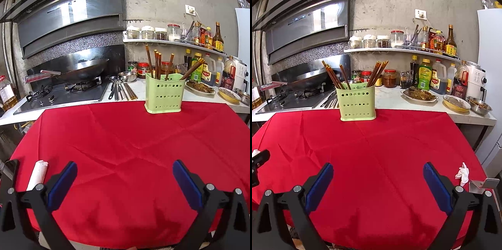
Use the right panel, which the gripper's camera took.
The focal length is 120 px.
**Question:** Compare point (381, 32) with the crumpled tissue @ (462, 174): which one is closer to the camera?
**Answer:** Going with the crumpled tissue @ (462, 174).

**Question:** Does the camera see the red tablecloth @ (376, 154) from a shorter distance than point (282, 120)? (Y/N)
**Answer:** Y

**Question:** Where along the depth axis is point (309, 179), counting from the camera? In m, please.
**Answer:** Close to 0.075 m.

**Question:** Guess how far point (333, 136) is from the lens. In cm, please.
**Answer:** Depth: 37.9 cm.

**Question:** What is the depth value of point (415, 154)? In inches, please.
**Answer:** The depth is 12.3 in.

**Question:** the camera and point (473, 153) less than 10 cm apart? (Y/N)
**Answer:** N

